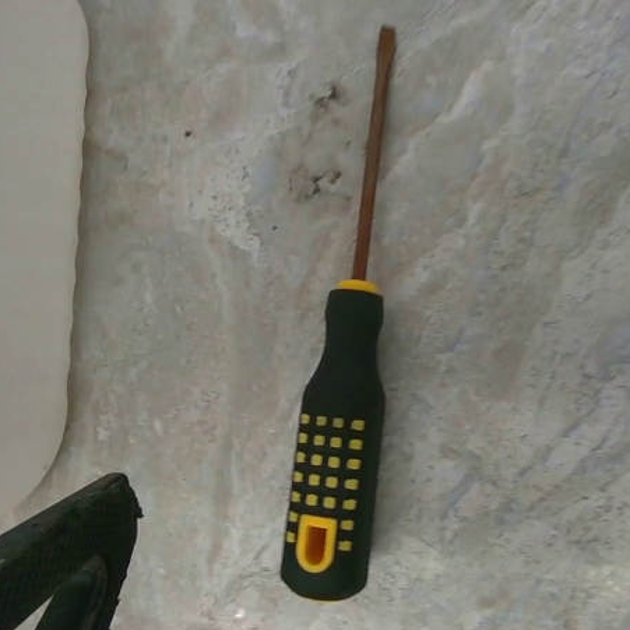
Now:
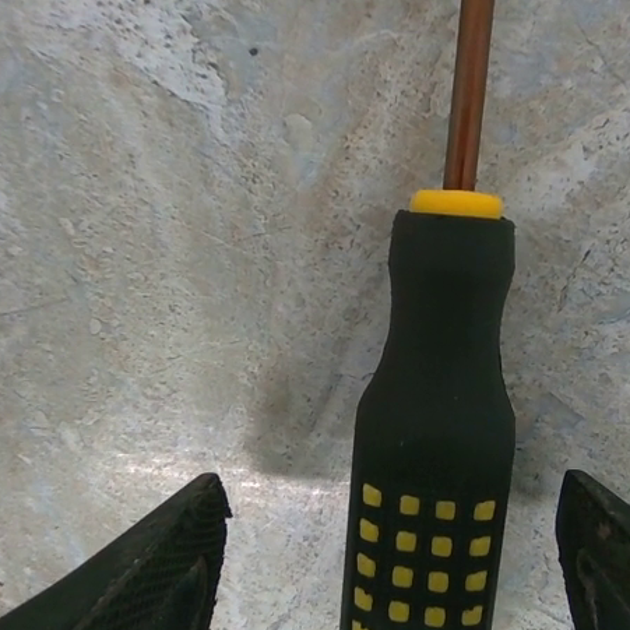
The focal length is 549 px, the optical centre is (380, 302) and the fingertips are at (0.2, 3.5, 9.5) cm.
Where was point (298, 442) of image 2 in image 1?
[281, 425]
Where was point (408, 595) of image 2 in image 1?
[319, 470]
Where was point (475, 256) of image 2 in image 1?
[364, 309]
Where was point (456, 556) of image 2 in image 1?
[342, 448]
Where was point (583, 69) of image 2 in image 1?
[421, 232]
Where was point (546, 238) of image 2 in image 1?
[408, 309]
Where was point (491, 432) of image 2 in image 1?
[363, 384]
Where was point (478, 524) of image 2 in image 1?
[354, 431]
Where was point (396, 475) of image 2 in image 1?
[316, 405]
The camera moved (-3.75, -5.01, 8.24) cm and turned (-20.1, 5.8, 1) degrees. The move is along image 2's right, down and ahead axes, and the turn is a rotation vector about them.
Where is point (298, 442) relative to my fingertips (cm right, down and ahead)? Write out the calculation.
Match in image 1: (281, 425)
Lens distortion: small
With the camera's turn undone = (281, 425) rotated by (20.1, -5.8, -1) degrees = (224, 233)
Parallax in y = 233 - 442 = -209 px
Pixels from centre = 233 - 302 = -69 px
Depth = (focal length · move down - pixels from centre · move ahead) / parallax = (549 · (-5.01) - (-69) · 8.24) / (-209) = (-2750.49 - (-568.56)) / (-209) = -2181.93 / (-209) = 10.4 cm
Right of the camera = (x - centre x) · depth / focal length = (298 - 380) · 10.4 / 549 = -1.6 cm
Down from the camera = (y - centre y) · depth / focal length = (442 - 302) · 10.4 / 549 = 2.7 cm
From the fingertips = (right, down, depth) - fingertips = (-1.6, 2.7, 10.4) - (0.2, 3.5, 9.5) = (-1.8, -0.8, 0.9) cm
Between the fingers? maybe
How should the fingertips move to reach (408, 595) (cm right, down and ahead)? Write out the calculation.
Match in image 1: (319, 470)
Lens distortion: small
With the camera's turn undone = (319, 470) rotated by (20.1, -5.8, -1) degrees = (266, 275)
Parallax in y = 275 - 595 = -320 px
Pixels from centre = 275 - 302 = -27 px
Depth = (focal length · move down - pixels from centre · move ahead) / parallax = (549 · (-5.01) - (-27) · 8.24) / (-320) = (-2750.49 - (-222.48)) / (-320) = -2528.01 / (-320) = 7.9 cm
Right of the camera = (x - centre x) · depth / focal length = (408 - 380) · 7.9 / 549 = 0.4 cm
Down from the camera = (y - centre y) · depth / focal length = (595 - 302) · 7.9 / 549 = 4.2 cm
From the fingertips = (right, down, depth) - fingertips = (0.4, 4.2, 7.9) - (0.2, 3.5, 9.5) = (0.2, 0.7, -1.6) cm
Between the fingers? yes
